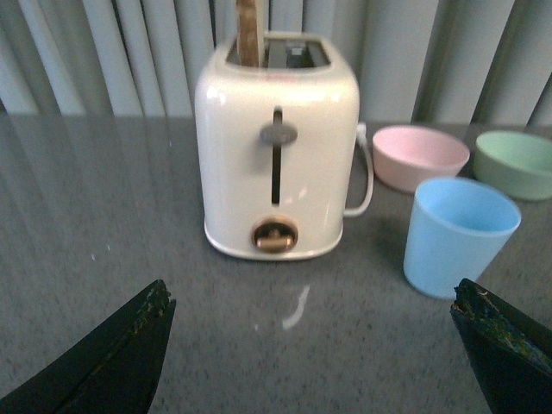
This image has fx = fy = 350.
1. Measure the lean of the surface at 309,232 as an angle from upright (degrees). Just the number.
1
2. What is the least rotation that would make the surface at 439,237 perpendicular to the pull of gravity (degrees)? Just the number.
84
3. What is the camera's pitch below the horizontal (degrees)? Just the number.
35
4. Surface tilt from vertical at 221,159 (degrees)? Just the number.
3
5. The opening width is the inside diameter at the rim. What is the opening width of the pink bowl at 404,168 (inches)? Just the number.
4.2
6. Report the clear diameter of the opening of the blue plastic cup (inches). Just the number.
2.8
